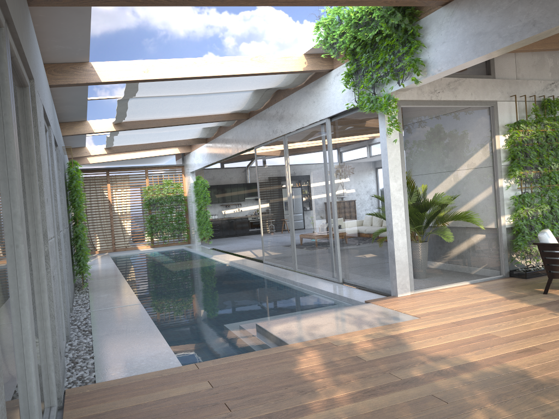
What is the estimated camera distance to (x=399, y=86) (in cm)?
612

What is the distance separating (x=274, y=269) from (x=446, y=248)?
4214 millimetres

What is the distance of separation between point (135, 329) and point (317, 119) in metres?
4.51

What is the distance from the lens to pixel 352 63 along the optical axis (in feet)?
22.5

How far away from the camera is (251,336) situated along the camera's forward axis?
215 inches

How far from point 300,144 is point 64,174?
14.8 feet

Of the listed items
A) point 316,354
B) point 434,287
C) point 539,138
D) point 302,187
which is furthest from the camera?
point 302,187

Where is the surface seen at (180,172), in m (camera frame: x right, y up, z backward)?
(-3.89, 1.45, -18.99)

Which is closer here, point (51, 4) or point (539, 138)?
point (51, 4)

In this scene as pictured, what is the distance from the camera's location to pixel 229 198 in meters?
21.1

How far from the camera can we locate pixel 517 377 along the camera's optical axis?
3534mm

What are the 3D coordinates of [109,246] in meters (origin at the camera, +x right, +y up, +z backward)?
(-6.40, -1.41, -18.28)

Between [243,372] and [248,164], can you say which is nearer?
[243,372]

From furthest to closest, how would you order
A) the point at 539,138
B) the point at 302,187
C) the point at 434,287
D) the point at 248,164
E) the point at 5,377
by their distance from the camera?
the point at 248,164 > the point at 302,187 > the point at 539,138 > the point at 434,287 > the point at 5,377

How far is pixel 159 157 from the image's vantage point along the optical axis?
732 inches

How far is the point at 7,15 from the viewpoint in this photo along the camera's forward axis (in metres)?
2.46

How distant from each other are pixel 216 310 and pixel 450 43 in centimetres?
458

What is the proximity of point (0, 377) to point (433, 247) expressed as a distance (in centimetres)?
618

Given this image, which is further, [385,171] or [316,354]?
[385,171]

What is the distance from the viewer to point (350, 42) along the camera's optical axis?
6.31 meters

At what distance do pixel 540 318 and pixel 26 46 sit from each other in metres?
5.19

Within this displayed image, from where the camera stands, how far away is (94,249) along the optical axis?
719 inches

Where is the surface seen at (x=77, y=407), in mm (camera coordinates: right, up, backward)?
(-1503, -1474, -3607)
